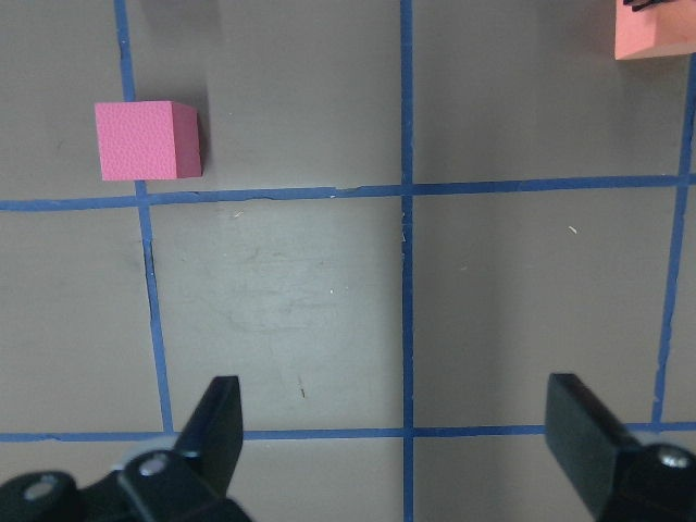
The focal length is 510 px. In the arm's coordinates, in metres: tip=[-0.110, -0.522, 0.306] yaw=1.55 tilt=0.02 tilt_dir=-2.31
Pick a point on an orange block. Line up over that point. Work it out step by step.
Orange block: at (660, 29)
Going straight down, the gripper lands at: (381, 235)
Offset right in the image ≈ 0.200 m
Offset up in the image ≈ 0.157 m
Image right, in the arm's axes = (cos(yaw), sin(yaw)) = (cos(1.55), sin(1.55)) = (0.021, 1.000)
Image up, in the arm's axes = (-sin(yaw), cos(yaw)) = (-1.000, 0.021)
Move = offset right * image right + offset up * image up = 0.200 * (0.021, 1.000) + 0.157 * (-1.000, 0.021) = (-0.153, 0.203) m
New position = tip + move = (-0.110, -0.522) + (-0.153, 0.203) = (-0.263, -0.319) m
Length of the move = sqrt((-0.153)^2 + 0.203^2) = 0.254 m
Lined up to begin with (within 0.02 m)? 0.254 >= 0.02, so no
